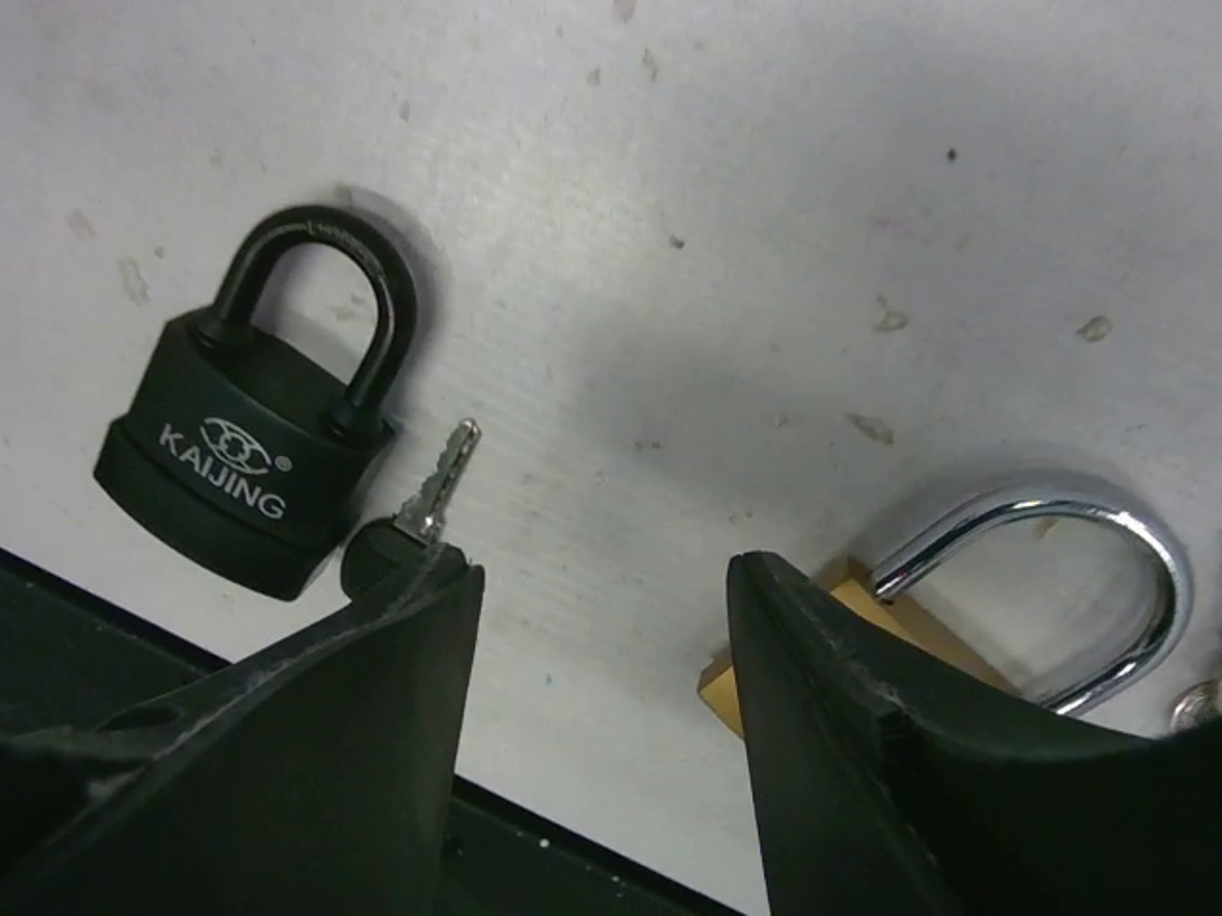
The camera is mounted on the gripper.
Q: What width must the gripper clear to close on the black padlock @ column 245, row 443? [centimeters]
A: 5.2 cm.
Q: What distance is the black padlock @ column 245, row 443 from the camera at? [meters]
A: 0.182 m.
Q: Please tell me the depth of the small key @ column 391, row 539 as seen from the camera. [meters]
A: 0.212 m.
